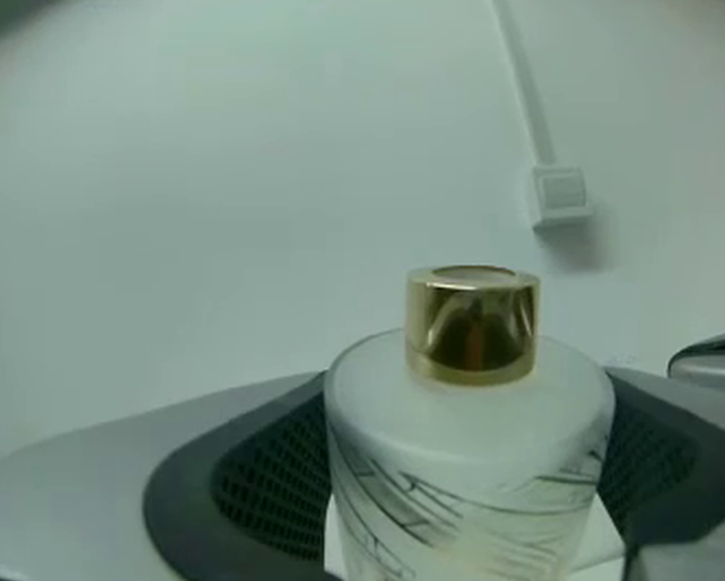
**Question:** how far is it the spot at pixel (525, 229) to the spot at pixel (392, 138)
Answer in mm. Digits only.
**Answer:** 250

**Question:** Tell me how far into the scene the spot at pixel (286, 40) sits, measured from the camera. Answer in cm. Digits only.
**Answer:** 52.2

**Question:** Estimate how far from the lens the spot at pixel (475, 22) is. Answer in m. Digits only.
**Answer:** 0.474

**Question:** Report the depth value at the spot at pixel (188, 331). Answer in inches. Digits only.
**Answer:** 19.2

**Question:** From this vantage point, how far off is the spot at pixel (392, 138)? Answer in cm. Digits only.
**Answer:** 47.1

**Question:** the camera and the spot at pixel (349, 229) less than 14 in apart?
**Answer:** no

